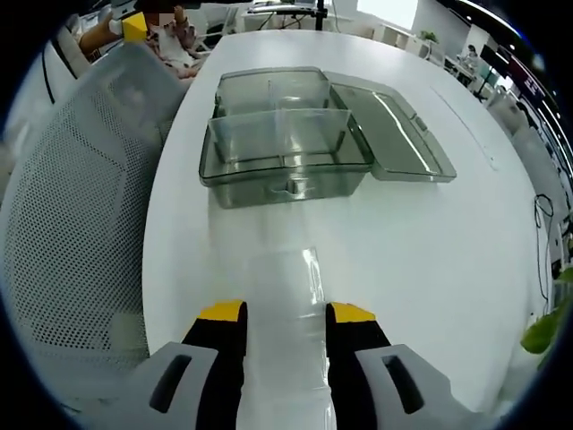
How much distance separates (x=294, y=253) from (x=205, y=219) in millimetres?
77

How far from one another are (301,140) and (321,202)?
57 millimetres

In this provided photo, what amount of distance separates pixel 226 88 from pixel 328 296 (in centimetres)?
23.6

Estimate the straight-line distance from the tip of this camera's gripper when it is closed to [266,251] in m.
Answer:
0.04

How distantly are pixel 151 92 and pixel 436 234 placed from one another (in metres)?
0.41

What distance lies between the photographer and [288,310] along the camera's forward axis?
12.1 cm

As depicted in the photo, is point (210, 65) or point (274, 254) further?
point (210, 65)

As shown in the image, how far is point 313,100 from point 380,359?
212 mm

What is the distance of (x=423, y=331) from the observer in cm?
10.8

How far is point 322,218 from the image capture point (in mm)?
148

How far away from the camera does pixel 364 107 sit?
6.71 inches

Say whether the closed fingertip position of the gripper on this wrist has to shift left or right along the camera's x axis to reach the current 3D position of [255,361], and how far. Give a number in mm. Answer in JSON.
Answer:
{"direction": "left", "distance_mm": 26}

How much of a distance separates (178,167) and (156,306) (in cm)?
13.7

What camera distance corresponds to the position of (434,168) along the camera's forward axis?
0.14 m

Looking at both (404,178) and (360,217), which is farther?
(360,217)

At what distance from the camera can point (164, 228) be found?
0.466 ft

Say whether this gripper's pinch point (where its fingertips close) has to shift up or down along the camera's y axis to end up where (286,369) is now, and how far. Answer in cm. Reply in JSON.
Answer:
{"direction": "down", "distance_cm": 4.4}

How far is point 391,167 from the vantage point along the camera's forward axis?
0.438ft

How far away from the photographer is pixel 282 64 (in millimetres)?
268

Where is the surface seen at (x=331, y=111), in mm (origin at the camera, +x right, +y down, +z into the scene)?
(34, -82, 125)

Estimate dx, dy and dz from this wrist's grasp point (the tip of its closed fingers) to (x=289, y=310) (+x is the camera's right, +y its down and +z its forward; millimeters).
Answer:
(-2, 2, -5)

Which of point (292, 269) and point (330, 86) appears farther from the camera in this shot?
point (330, 86)

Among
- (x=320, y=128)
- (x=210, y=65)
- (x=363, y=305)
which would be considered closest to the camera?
(x=363, y=305)

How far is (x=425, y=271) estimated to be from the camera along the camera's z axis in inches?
5.09

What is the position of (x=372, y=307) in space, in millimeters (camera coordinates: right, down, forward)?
(64, 66, 120)

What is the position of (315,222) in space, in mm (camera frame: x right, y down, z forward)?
(22, 3, 147)

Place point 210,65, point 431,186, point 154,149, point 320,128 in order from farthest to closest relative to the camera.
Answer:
point 210,65
point 154,149
point 431,186
point 320,128
